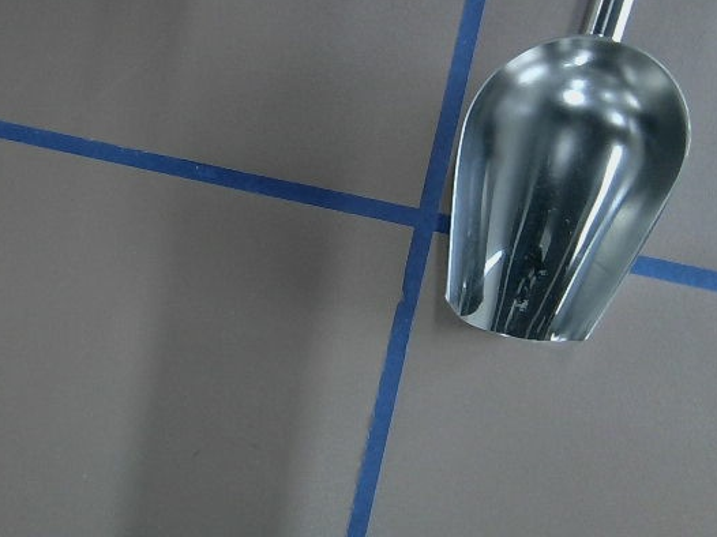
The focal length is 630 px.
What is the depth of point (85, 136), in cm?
35.3
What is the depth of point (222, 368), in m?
0.343
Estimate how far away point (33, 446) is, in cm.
35.5
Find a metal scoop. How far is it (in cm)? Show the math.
Pixel: (563, 202)
Edges: (499, 69), (683, 161)
Span in pixels = sqrt((683 - 499)**2 + (161 - 69)**2) = 206 px
Physical span ~ 9.0 cm
Distance = focal length * physical span / span in pixels = 630 * 9.0 / 206 = 27.5 cm
